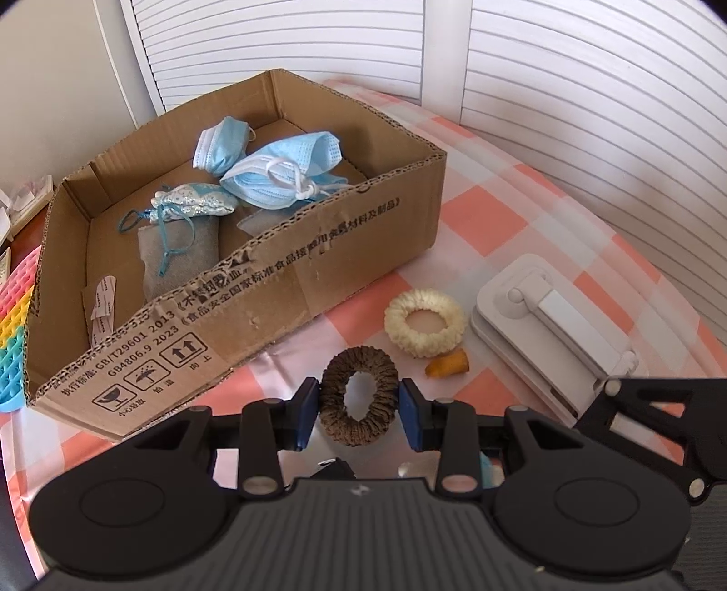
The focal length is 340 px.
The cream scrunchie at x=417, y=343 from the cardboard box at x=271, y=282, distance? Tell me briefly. It's about 3.3 inches.
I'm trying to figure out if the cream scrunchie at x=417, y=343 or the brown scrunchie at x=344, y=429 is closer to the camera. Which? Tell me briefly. the brown scrunchie
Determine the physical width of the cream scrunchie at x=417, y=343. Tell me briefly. I'd estimate 1.9 inches.
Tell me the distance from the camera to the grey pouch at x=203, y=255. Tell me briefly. Maybe 7.8 inches.
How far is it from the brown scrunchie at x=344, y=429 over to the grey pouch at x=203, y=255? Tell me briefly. About 5.5 inches apart.
